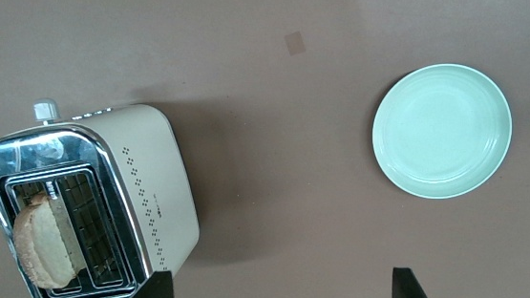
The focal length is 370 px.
Operator: Would the hand remain short of the toaster near 109,162 following a 43 cm forward move along its axis? Answer yes or no.
Robot: No
Operator: Looking through the gripper camera, what's the vertical distance between the gripper's aim line and the pale mint plate near 442,123? No need to be exact.
Robot: Up 5 cm
Operator: hmm, the toaster near 109,162... left of my hand or right?
Robot: Left
Operator: if the hand moves 20 cm straight ahead, does it still fall short of the pale mint plate near 442,123
Answer yes or no.
Robot: Yes
Operator: Give the horizontal offset in the image from the fingertips to the pale mint plate near 442,123. No need to be exact.
Robot: Right 21 cm
